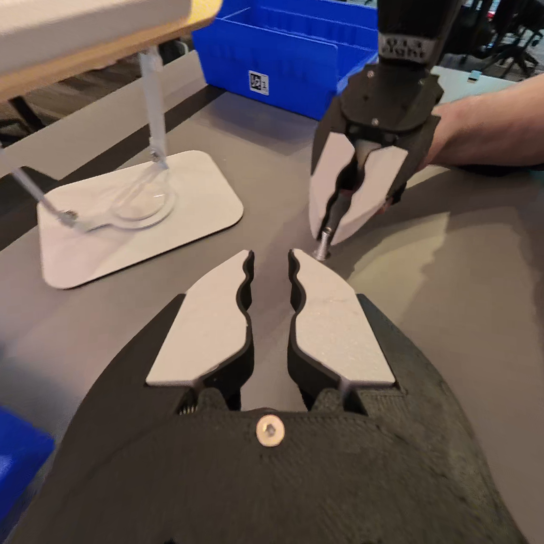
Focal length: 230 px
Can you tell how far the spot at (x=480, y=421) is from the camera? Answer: 7.2 in
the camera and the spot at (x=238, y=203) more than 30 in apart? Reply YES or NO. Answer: NO
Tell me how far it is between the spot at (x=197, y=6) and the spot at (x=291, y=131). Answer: 8.5 in
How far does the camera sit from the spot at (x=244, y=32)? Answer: 14.0 in
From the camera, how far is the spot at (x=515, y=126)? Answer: 10.4 in
